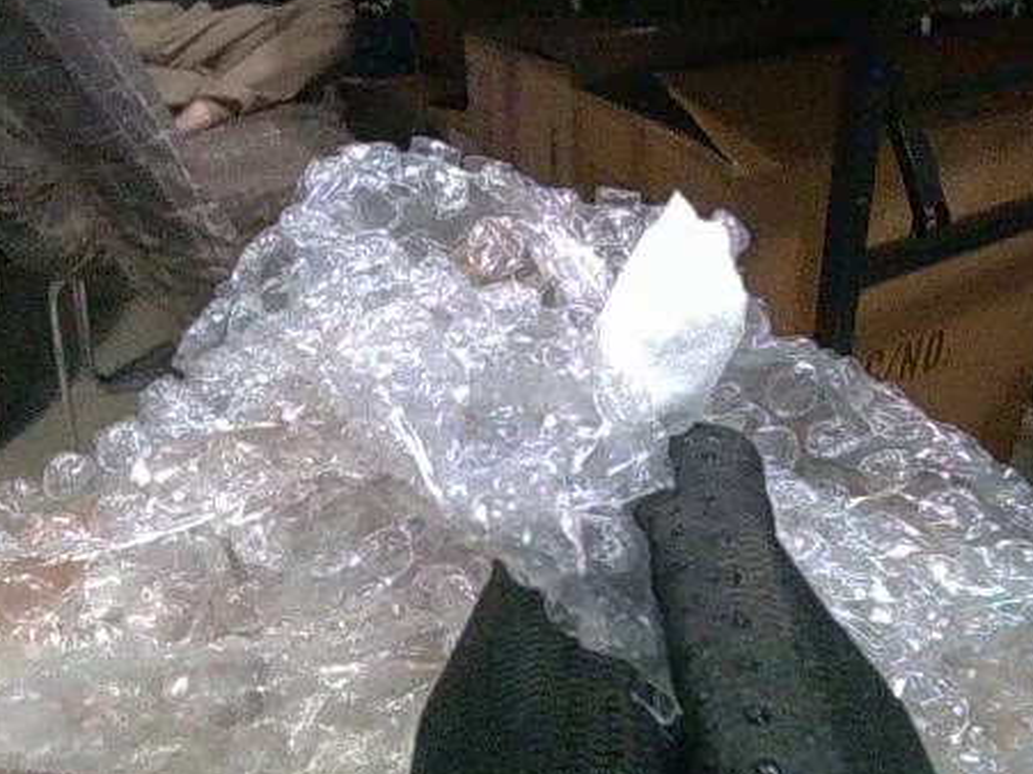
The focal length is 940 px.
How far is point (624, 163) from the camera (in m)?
1.040
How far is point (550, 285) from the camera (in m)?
0.096
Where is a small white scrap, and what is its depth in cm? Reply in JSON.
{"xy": [674, 305], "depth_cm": 8.7}
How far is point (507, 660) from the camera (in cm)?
6.7
